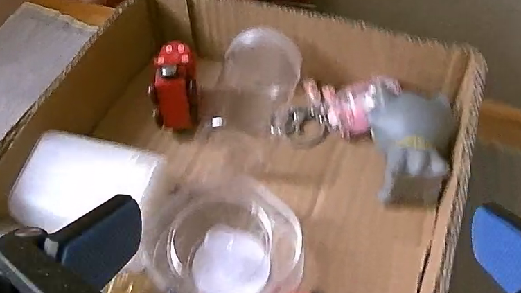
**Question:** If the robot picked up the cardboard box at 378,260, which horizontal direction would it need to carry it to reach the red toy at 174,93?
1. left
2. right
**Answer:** 1. left

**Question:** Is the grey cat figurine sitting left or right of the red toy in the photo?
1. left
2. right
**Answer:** 2. right

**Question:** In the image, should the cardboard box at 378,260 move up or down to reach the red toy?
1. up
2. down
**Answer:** 1. up

